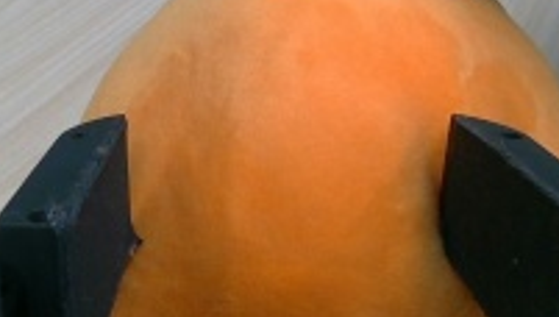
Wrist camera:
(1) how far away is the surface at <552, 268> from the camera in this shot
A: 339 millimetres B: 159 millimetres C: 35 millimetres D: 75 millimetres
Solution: D
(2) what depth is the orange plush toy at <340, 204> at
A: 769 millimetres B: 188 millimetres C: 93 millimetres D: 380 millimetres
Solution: C
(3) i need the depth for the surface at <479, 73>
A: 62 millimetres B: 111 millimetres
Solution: B
